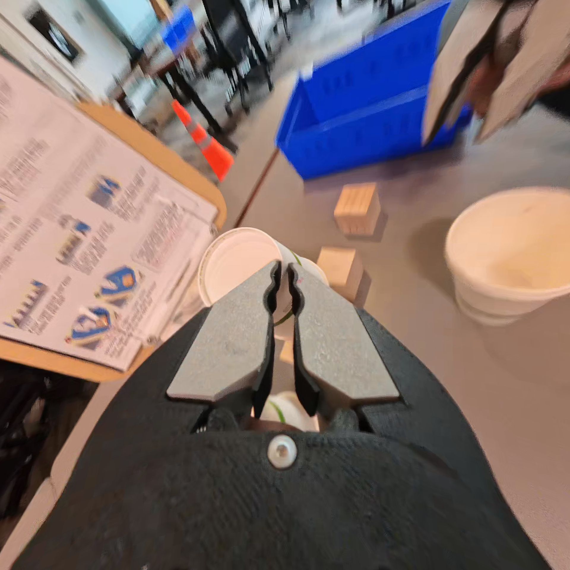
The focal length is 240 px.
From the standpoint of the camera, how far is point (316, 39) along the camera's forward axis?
2632 millimetres

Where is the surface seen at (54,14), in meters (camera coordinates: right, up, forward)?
(-4.282, 5.025, 4.436)

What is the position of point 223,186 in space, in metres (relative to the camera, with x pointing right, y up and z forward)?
(-0.174, 0.278, 0.673)

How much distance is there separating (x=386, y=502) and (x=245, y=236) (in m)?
0.142

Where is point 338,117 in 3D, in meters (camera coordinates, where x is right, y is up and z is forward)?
(0.125, 0.391, 0.557)

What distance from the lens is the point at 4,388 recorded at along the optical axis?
1.429 metres

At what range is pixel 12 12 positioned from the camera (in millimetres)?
4102

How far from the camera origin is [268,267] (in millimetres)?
122

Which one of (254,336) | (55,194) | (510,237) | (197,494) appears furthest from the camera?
(55,194)

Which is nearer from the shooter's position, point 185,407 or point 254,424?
point 185,407

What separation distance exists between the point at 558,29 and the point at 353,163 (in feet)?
1.032

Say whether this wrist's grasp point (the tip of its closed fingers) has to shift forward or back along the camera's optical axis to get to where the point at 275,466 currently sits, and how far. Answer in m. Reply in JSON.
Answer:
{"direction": "back", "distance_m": 0.104}

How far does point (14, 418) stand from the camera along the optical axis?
150.7cm

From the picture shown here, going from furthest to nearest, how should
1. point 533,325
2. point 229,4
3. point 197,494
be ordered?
point 229,4, point 533,325, point 197,494

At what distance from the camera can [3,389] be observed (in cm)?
142.7

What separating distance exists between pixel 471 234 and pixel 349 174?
0.304 meters

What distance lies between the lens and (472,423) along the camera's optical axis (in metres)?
0.232

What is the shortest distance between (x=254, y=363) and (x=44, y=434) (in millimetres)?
2878

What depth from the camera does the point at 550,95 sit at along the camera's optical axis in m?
0.254

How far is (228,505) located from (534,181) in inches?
17.34

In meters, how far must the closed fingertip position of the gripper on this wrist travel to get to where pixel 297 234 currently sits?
0.315

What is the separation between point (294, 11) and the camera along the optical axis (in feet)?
10.211

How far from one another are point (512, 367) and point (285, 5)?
5.015 meters

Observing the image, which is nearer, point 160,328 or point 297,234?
point 160,328

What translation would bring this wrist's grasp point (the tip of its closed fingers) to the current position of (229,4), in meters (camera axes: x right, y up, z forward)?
(-0.521, 2.624, 2.100)

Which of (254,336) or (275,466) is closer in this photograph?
(275,466)

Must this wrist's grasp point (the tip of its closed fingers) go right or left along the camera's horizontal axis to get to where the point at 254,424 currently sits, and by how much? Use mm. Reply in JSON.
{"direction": "left", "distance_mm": 28}
